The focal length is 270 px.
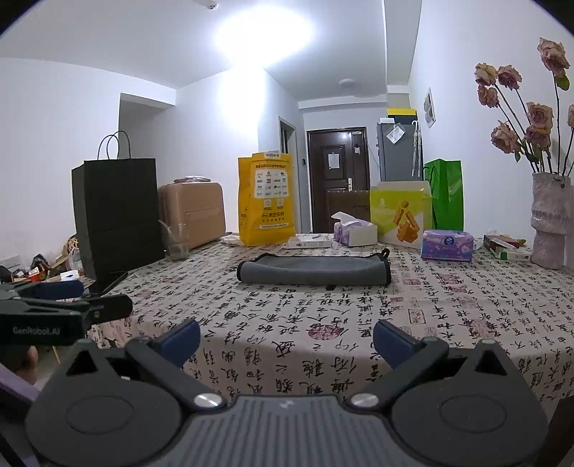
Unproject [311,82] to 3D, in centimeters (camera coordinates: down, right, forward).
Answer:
(-283.5, 37.8, 360.4)

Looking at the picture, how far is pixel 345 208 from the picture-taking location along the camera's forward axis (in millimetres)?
1539

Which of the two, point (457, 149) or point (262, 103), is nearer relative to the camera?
point (457, 149)

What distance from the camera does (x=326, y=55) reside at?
2.703m

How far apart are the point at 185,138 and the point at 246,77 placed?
119.7 centimetres

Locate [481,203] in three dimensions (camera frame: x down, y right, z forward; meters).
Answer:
(-0.311, 1.076, 1.178)

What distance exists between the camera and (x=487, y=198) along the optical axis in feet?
3.581

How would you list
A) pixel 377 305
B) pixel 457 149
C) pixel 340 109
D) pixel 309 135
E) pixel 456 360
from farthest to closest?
1. pixel 309 135
2. pixel 340 109
3. pixel 457 149
4. pixel 377 305
5. pixel 456 360

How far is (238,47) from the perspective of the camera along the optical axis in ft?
7.799

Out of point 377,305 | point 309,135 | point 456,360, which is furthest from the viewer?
point 309,135

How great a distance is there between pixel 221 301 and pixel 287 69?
3846mm

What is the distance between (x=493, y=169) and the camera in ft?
3.147

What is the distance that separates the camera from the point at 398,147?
9.738ft

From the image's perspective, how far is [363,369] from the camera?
0.260 meters

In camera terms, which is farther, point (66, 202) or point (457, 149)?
point (66, 202)

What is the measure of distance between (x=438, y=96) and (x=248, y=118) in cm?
224.3

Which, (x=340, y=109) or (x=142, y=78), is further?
(x=340, y=109)

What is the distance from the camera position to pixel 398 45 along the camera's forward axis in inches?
79.76

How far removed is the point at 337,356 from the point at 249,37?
10.571ft

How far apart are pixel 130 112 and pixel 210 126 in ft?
5.073

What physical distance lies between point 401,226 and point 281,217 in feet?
1.277

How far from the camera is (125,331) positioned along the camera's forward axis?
36.3cm

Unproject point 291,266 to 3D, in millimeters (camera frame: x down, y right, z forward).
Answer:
(15, 6, 566)
